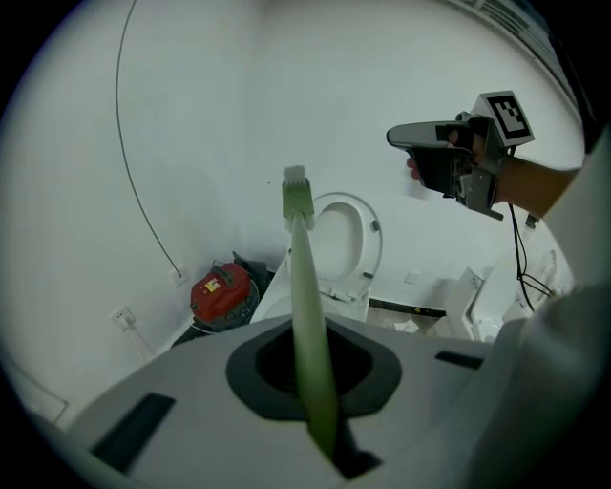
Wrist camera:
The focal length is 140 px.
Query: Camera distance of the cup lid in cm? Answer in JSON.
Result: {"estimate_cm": null}
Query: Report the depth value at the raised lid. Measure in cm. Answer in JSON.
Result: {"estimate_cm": 55.5}
